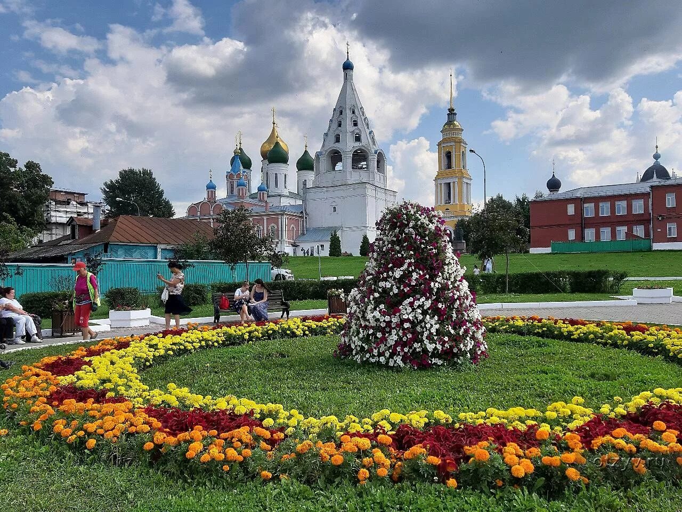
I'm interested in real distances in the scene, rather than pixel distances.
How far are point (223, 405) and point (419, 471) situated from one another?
2174 millimetres

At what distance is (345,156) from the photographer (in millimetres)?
67125

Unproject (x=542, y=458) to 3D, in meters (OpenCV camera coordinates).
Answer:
(1.24, 1.24, 3.44)

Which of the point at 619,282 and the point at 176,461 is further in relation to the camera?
the point at 619,282

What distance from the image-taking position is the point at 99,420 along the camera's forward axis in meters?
4.52

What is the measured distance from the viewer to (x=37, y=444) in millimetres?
4527

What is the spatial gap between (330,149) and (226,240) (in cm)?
4715

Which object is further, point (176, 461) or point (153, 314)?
point (153, 314)

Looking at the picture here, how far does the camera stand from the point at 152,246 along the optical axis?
1218 inches

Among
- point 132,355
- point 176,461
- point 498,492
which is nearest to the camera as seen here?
point 498,492

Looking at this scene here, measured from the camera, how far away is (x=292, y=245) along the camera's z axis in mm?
67375

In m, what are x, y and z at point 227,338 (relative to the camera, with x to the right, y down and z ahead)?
(-1.99, 1.45, 9.80)

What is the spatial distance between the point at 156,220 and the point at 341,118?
37262 millimetres

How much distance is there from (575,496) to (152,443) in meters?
2.81

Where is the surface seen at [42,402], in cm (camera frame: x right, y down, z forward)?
(-279, 137, 522)

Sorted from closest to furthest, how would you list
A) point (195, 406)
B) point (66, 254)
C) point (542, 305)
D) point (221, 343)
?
point (195, 406) → point (221, 343) → point (542, 305) → point (66, 254)

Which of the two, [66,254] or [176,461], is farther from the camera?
[66,254]

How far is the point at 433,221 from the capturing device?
23.9 ft

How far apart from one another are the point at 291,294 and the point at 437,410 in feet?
54.6

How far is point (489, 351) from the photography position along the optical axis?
818 centimetres

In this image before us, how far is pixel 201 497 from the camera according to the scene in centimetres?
345

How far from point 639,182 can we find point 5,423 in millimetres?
56390

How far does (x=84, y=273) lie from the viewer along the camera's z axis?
35.1 ft
